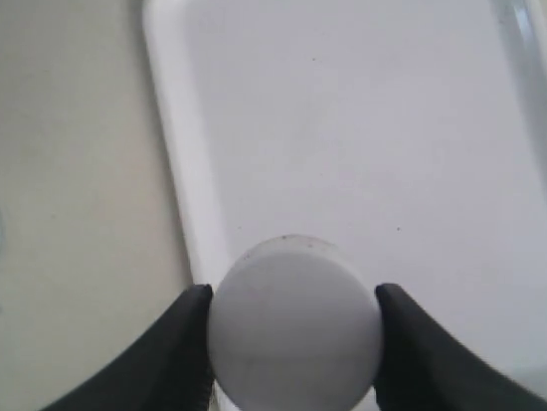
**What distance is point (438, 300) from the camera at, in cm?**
That's 24.6cm.

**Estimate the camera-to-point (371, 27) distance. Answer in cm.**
Looks like 25.8cm.

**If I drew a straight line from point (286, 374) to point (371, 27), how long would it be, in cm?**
21.4cm or so.

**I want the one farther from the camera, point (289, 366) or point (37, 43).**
The farther one is point (37, 43).

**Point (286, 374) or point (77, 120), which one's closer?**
Point (286, 374).

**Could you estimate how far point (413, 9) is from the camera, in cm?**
About 25.5cm from the camera.

